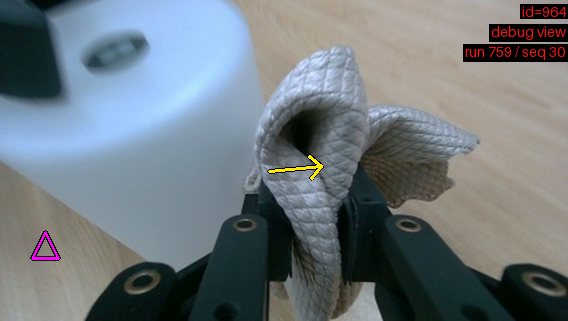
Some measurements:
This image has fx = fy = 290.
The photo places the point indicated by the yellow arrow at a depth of 80 mm.
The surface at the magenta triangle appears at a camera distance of 183 mm.
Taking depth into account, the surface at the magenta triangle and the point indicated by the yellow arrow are 199 mm apart.
